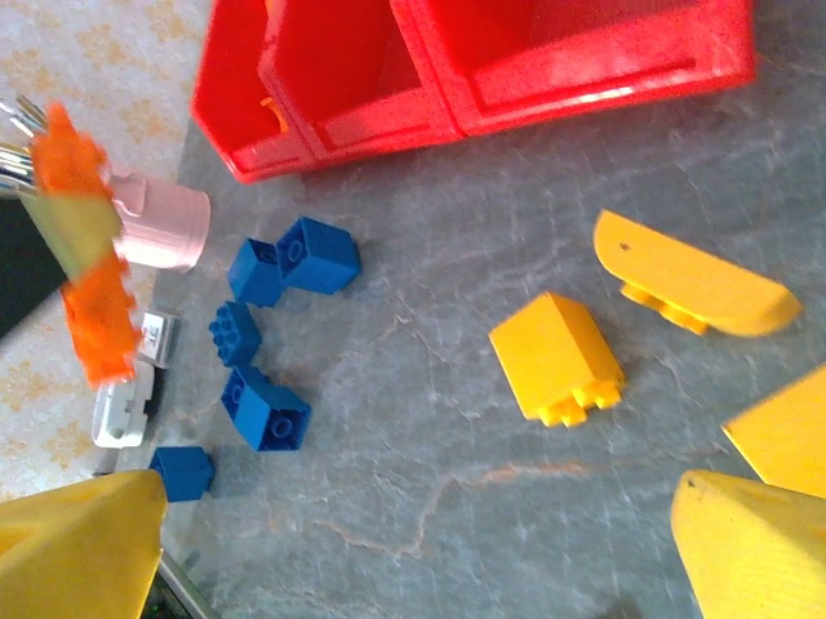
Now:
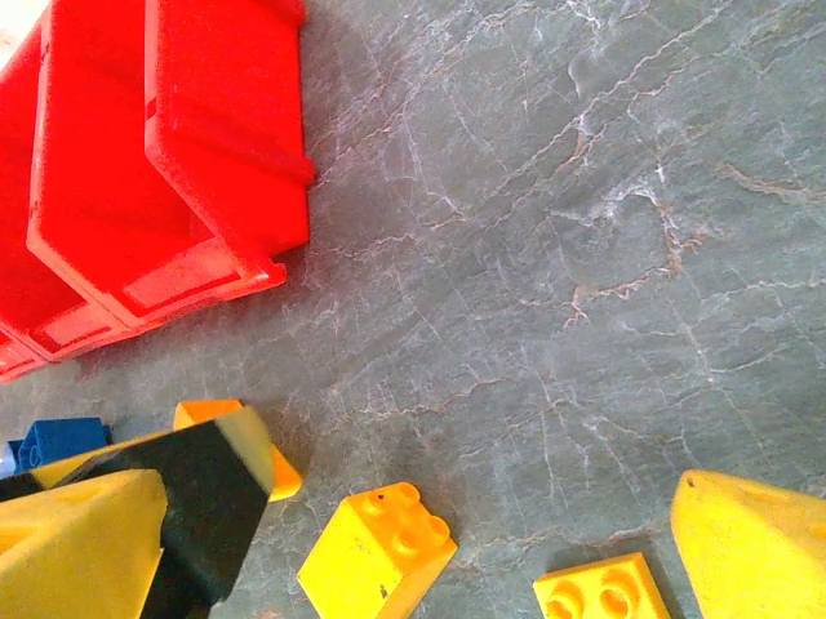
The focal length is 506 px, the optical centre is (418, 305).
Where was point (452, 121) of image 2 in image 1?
out of view
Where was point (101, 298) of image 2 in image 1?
[447, 82]
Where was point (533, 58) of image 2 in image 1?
out of view
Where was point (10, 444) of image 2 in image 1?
[250, 242]
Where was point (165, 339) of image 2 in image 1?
[458, 160]
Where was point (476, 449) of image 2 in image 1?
out of view
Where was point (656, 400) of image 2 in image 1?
out of view
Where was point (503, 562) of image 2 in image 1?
out of view
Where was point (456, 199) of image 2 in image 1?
out of view
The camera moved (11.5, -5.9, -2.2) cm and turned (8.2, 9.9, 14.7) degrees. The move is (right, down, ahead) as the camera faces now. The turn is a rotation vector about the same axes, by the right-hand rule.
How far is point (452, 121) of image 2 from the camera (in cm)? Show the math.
In image 1: out of view, so can't triangulate
Depth by eye ≈ 19.6 cm
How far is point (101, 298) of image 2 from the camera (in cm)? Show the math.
In image 1: (447, 82)
Lens distortion: small
With the camera's turn undone = (447, 82) rotated by (-8.2, -9.9, -14.7) degrees = (314, 172)
Shift in x = 314 − 101 = 213 px
Pixels from centre = 314 − 418 = -104 px
Depth = (focal length × move right − pixels from centre × move ahead) ÷ shift = (506 × 11.5 − (-104) × (-2.2)) ÷ 213 = (5819 − 228.8) ÷ 213 = 5590.2 ÷ 213 = 26.2 cm
